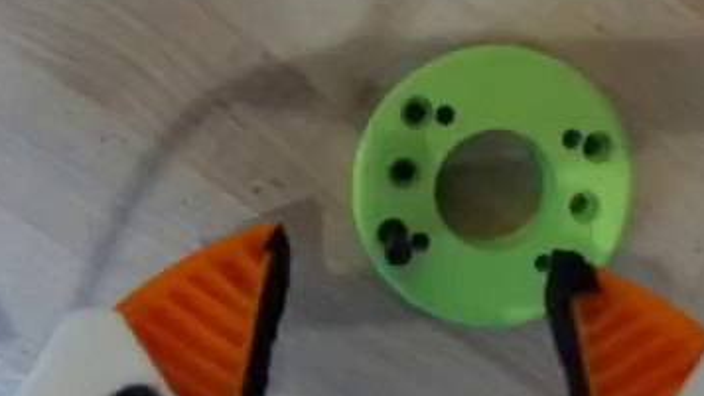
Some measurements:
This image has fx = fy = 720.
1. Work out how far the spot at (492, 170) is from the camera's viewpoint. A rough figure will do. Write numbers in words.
twenty-four centimetres
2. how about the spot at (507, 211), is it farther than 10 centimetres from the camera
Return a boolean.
true
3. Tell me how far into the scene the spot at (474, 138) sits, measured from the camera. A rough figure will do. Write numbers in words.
twenty-three centimetres
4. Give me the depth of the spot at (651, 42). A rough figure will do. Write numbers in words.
twenty-three centimetres
